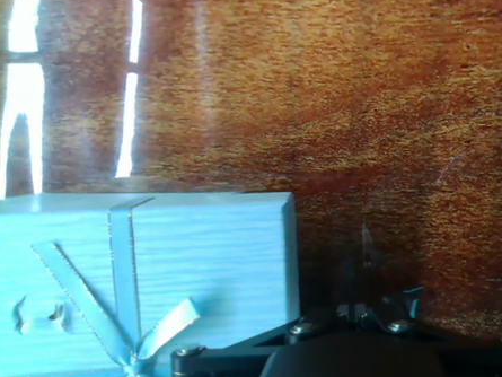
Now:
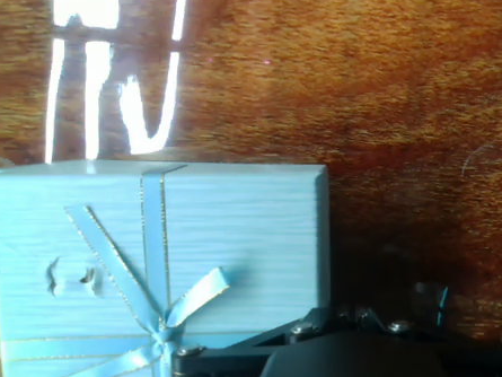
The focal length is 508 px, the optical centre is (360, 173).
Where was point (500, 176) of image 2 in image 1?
[439, 197]
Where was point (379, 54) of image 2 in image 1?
[322, 84]
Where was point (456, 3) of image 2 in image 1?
[392, 36]
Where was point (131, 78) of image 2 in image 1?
[81, 112]
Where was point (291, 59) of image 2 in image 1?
[238, 90]
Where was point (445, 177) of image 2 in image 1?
[388, 200]
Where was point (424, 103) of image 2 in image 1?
[366, 129]
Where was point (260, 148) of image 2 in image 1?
[209, 177]
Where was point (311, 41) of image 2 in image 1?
[257, 72]
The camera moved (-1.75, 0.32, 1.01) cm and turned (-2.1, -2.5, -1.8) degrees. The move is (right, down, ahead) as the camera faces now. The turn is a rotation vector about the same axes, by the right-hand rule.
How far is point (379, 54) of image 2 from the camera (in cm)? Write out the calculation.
Match in image 1: (322, 84)
Lens distortion: small
With the camera's turn undone = (322, 84) rotated by (2.1, 2.5, 1.8) degrees = (347, 64)
Disparity in x = 347 - 379 = -32 px
Pixels from centre = 347 - 360 = -13 px
Depth = (focal length · move right - pixels from centre · move ahead) / disparity = (508 · (-1.75) - (-13) · 1.01) / (-32) = (-889 - (-13.13)) / (-32) = -875.87 / (-32) = 27.4 cm
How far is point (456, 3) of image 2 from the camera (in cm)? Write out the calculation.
Match in image 1: (392, 36)
Lens distortion: small
With the camera's turn undone = (392, 36) rotated by (2.1, 2.5, 1.8) degrees = (419, 17)
Disparity in x = 419 - 456 = -37 px
Pixels from centre = 419 - 360 = 59 px
Depth = (focal length · move right - pixels from centre · move ahead) / disparity = (508 · (-1.75) - 59 · 1.01) / (-37) = (-889 - 59.59) / (-37) = -948.59 / (-37) = 25.6 cm
